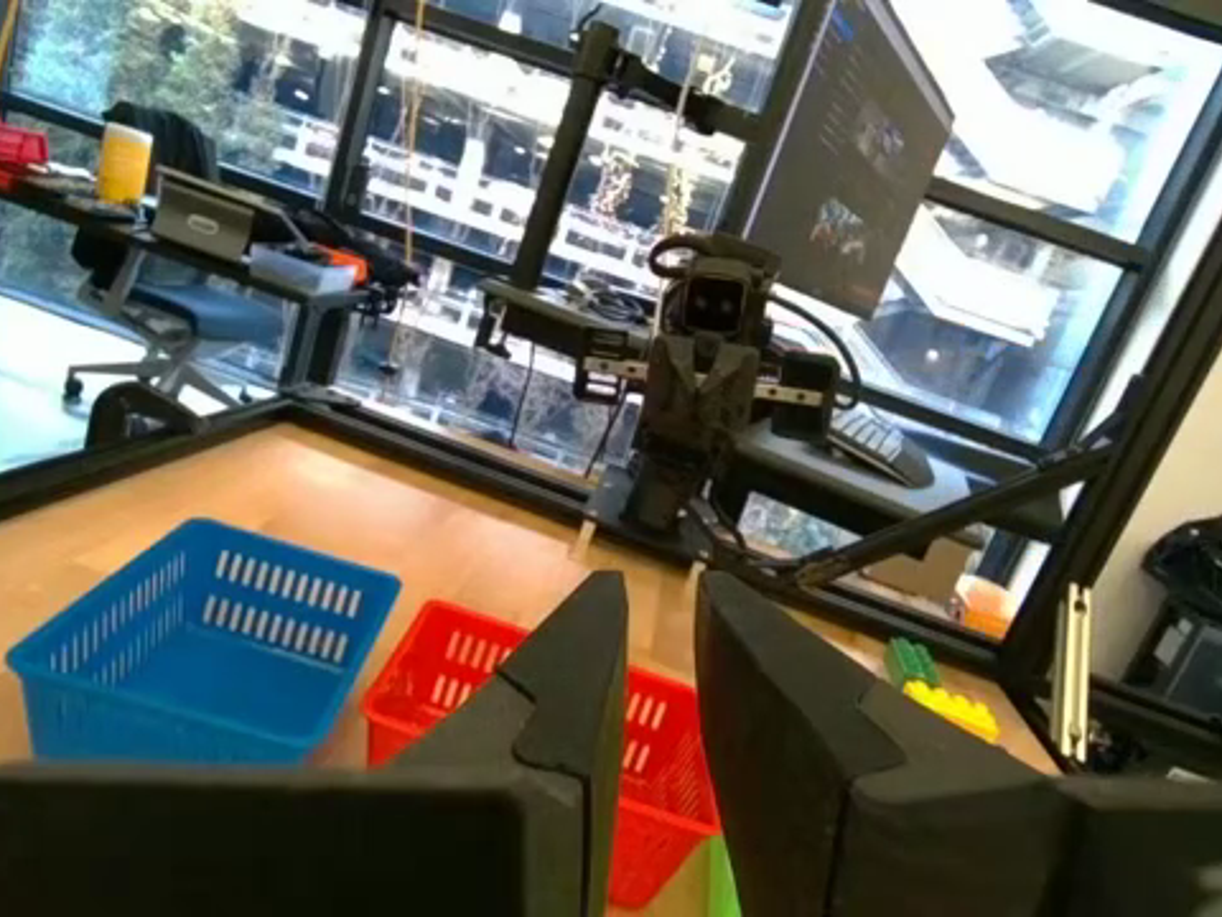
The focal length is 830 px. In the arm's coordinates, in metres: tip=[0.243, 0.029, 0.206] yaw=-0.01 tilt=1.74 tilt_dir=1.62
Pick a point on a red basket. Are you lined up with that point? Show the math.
Red basket: at (456, 645)
Going straight down, the gripper lands: below the picture
Gap right in the picture ≈ -0.031 m
Gap up in the picture ≈ 0.300 m
Picture right, in the arm's axes = (cos(yaw), sin(yaw)) = (cos(-0.01), sin(-0.01)) = (1.000, -0.010)
Picture up, in the arm's axes = (-sin(yaw), cos(yaw)) = (0.010, 1.000)
Move = gap right * picture right + gap up * picture up = -0.031 * (1.000, -0.010) + 0.300 * (0.010, 1.000) = (-0.028, 0.300) m
New position = tip + move = (0.243, 0.029) + (-0.028, 0.300) = (0.215, 0.329) m
Distance to move = sqrt((-0.028)^2 + 0.300^2) = 0.301 m
Lined up (within 0.02 m)? 0.301 >= 0.02, so no
